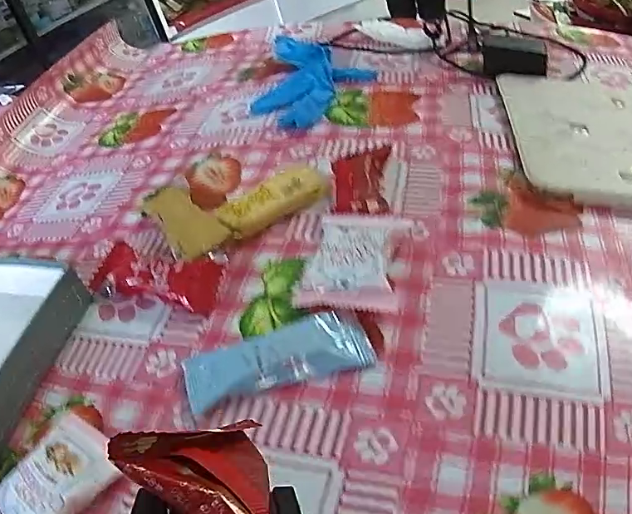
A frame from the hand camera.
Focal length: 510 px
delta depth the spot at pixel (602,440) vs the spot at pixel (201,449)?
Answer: 0.102 m
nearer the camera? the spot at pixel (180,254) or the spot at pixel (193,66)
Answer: The spot at pixel (180,254)
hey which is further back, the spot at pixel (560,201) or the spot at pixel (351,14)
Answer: The spot at pixel (351,14)
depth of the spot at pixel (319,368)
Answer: 0.252 m
